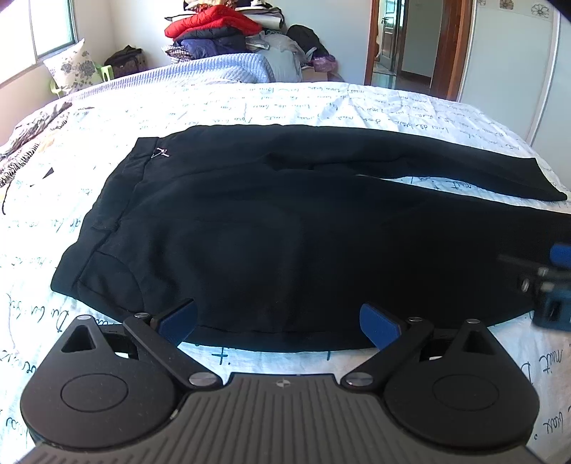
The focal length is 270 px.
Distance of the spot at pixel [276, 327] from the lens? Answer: 6.9 in
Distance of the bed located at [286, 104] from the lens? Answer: 19.4 in
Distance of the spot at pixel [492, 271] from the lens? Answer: 7.5 in
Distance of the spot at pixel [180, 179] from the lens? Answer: 11.0 in
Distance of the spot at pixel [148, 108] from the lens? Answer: 21.5 in
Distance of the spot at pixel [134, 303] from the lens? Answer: 7.6 in
